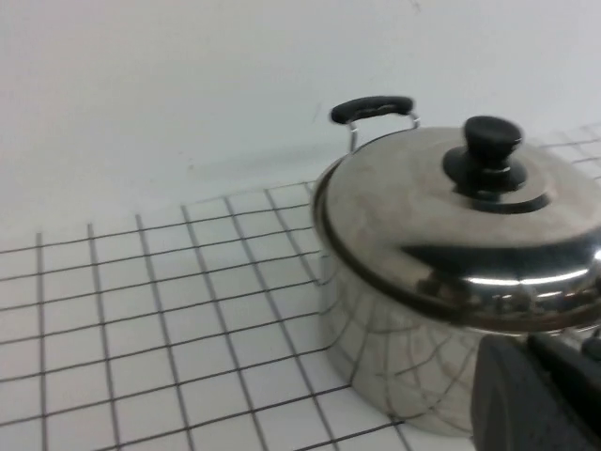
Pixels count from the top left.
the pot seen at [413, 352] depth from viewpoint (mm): 363
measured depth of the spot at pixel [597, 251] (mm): 338
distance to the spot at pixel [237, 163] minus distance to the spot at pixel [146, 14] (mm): 132
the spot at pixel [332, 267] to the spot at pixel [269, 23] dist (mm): 268
